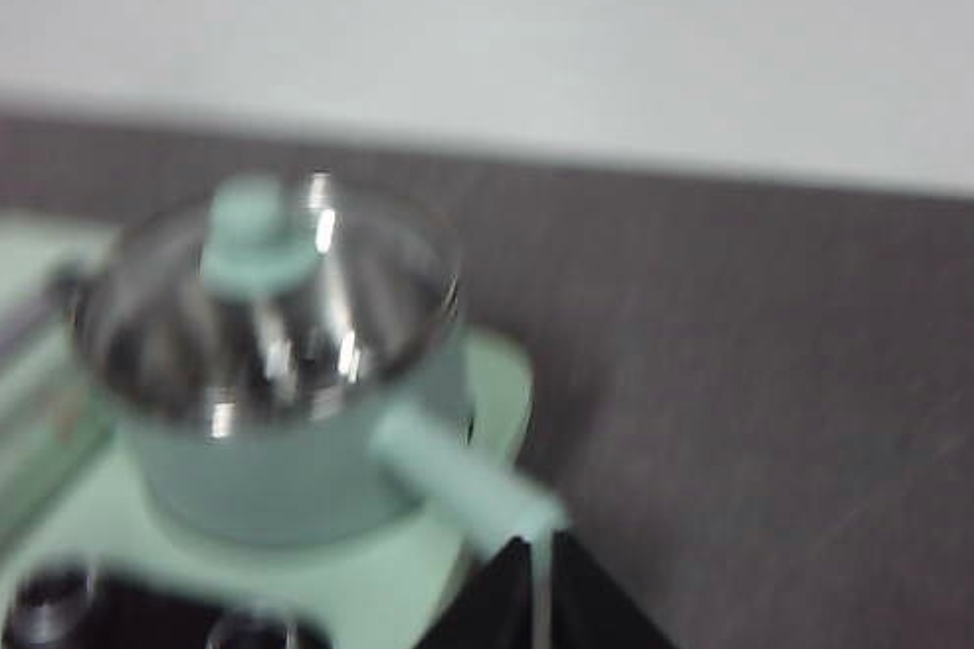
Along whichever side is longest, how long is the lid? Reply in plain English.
Along its longest axis, the lid measures 15.2 centimeters.
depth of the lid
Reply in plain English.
In this image, the depth of the lid is roughly 34.9 centimeters.
